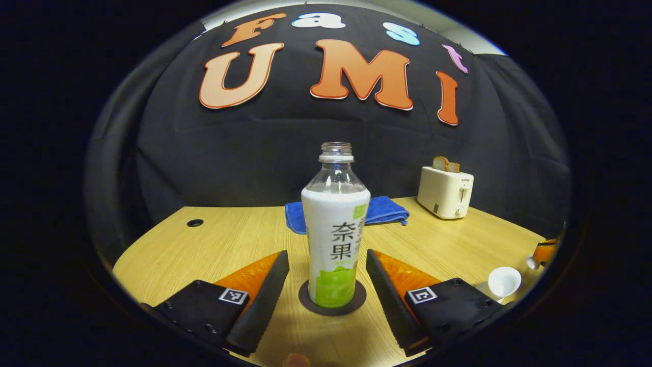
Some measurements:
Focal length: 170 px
How far does the spot at pixel (403, 218) lie from the point of view of this shot? (in meters)
=> 0.206 meters
Work out how far the spot at pixel (447, 166) is from the camera's viewpoint. (in meters)
=> 0.224 meters
Estimate how far the spot at pixel (403, 218) lies from the spot at pixel (447, 166) in the physical scene. (in meters)
=> 0.137 meters
